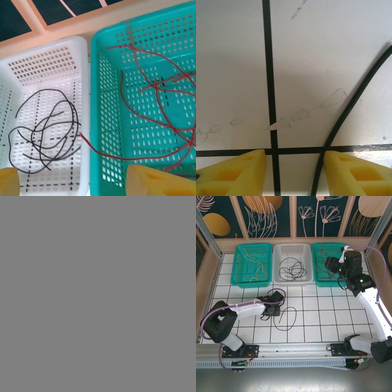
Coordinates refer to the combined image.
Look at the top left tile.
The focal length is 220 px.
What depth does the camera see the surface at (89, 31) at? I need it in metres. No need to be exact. 0.54 metres
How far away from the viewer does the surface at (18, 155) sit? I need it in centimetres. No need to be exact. 48 centimetres
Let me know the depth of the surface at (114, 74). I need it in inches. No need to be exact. 19 inches
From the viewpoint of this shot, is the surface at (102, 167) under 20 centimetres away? no
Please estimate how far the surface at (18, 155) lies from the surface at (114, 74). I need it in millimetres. 283 millimetres
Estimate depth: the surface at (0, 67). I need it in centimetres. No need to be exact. 53 centimetres
